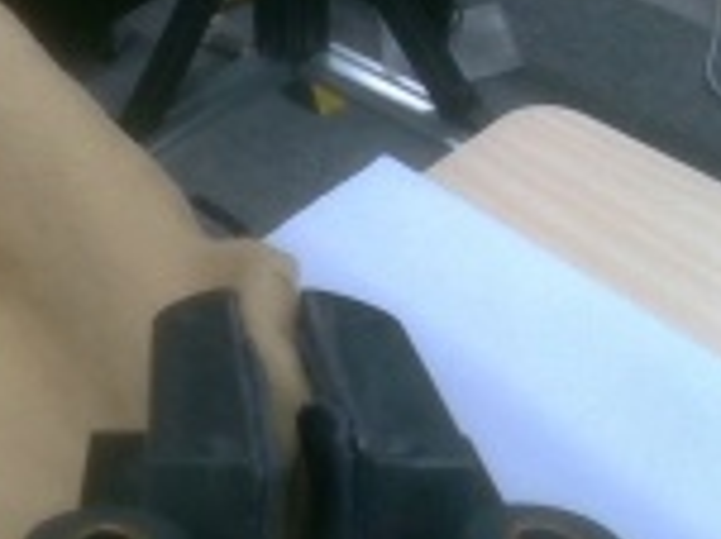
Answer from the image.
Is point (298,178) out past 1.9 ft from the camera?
yes
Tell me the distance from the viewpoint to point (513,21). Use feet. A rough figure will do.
around 6 ft
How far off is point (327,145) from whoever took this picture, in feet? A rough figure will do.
around 5 ft
